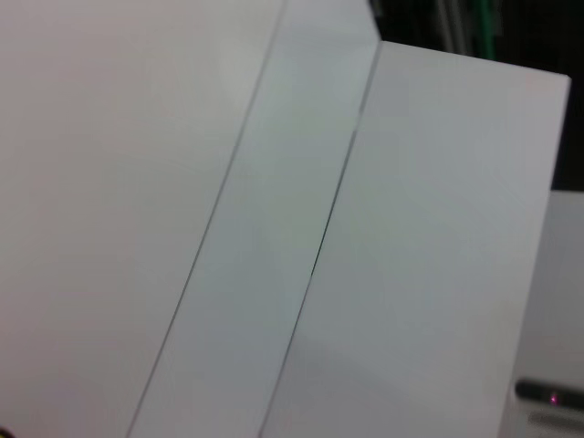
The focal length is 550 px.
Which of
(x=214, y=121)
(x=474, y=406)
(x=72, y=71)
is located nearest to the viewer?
(x=72, y=71)

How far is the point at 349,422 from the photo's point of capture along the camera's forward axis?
3.053 ft

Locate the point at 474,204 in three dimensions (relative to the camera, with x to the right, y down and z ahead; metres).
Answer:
(0.349, -0.031, 1.031)

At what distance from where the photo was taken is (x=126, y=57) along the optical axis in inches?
20.07

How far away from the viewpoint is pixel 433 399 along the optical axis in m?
0.937

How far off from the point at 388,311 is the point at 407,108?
0.403 metres

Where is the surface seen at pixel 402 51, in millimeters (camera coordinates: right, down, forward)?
(236, -344, 1132)

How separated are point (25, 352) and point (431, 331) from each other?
68.8cm

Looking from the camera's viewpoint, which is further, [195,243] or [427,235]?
[427,235]

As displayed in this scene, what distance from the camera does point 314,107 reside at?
883 millimetres

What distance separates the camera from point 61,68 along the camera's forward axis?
1.492 ft

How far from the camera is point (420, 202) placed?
1.036 m

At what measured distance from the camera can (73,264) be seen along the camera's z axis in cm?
50.3

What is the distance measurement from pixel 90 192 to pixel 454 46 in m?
3.462

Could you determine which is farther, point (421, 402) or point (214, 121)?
point (421, 402)

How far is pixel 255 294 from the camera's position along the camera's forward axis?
800mm

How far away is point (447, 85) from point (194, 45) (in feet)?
2.202

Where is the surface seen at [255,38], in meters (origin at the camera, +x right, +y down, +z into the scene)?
(-0.036, -0.220, 0.673)

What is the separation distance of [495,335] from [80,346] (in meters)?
0.710

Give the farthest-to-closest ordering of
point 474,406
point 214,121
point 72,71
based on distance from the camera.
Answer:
1. point 474,406
2. point 214,121
3. point 72,71

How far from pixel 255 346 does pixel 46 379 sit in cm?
38.4

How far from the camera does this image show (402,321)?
0.973 meters

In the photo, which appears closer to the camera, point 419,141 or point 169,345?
point 169,345
